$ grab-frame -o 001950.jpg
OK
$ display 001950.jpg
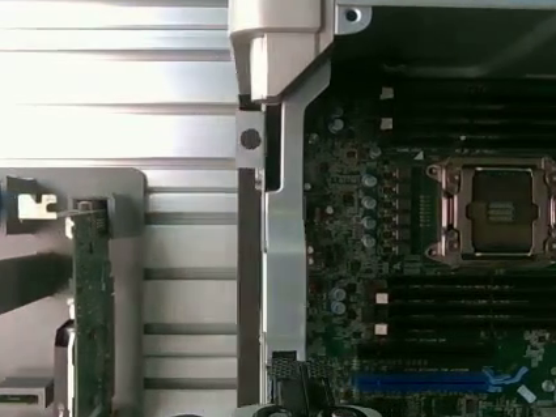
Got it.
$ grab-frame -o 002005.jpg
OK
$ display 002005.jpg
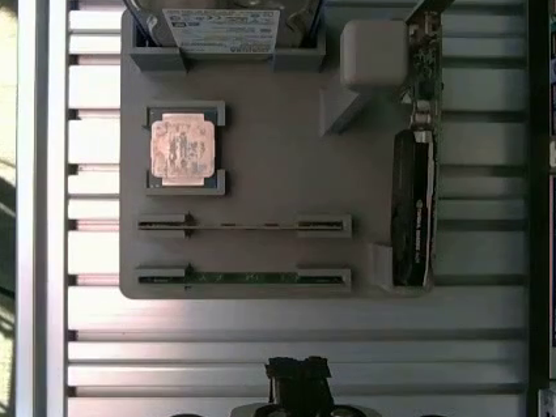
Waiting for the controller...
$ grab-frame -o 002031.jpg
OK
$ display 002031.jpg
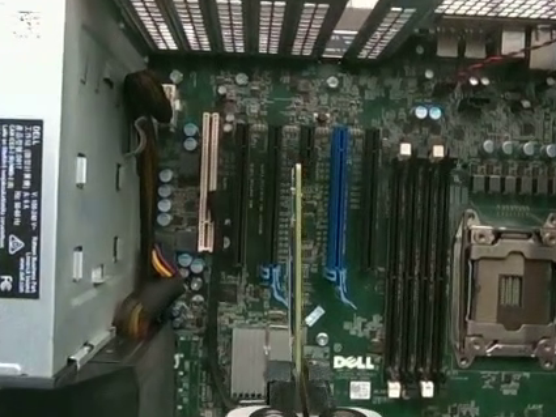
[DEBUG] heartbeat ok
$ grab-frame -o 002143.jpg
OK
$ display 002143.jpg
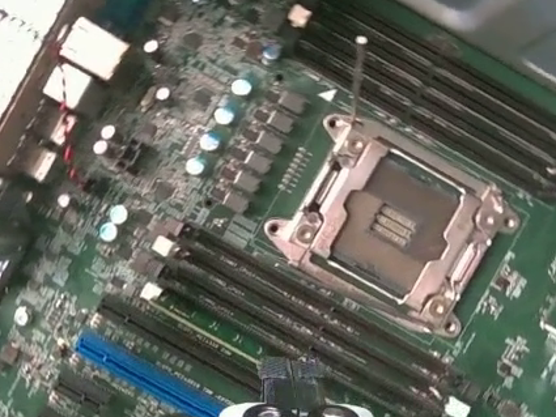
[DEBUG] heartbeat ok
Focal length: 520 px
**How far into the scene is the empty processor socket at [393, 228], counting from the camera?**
The empty processor socket at [393, 228] sits about 239 mm away.

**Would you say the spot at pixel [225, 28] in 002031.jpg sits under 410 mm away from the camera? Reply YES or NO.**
YES

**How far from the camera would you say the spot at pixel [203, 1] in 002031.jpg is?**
Estimated at 238 mm.

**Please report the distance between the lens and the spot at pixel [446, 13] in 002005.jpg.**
Maybe 377 mm.

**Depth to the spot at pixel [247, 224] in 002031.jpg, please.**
Close to 331 mm.

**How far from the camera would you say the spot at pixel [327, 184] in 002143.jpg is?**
Close to 236 mm.

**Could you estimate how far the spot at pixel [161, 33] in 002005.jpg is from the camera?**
The spot at pixel [161, 33] in 002005.jpg sits about 303 mm away.

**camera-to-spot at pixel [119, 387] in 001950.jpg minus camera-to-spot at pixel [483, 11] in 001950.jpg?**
The spot at pixel [119, 387] in 001950.jpg is farther by 140 mm.

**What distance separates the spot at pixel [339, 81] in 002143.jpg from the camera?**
It's about 236 mm away.

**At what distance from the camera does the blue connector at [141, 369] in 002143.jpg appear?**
Somewhere near 228 mm.

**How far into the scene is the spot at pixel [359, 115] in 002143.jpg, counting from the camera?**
It's 239 mm away.

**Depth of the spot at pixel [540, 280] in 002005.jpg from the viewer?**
About 365 mm.

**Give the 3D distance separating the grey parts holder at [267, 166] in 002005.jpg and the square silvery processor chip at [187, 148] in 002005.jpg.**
About 57 mm.

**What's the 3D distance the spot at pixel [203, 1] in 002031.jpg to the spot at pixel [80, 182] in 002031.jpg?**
I get 102 mm.

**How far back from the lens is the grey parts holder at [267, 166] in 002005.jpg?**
363 mm from the camera.

